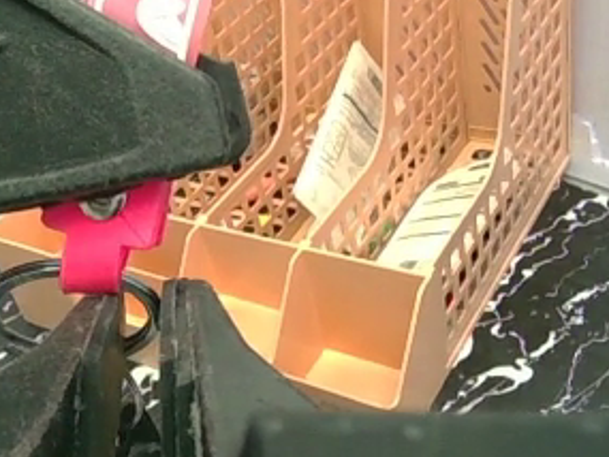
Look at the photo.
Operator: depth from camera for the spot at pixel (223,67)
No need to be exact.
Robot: roughly 5 in
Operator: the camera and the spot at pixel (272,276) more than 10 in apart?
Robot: yes
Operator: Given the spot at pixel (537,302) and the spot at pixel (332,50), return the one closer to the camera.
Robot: the spot at pixel (537,302)
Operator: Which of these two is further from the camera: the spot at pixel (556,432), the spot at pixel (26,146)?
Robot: the spot at pixel (26,146)
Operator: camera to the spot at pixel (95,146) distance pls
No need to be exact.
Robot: roughly 5 in
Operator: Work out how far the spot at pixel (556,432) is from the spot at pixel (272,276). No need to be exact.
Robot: roughly 20 in
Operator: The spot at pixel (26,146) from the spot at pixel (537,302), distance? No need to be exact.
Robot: roughly 20 in
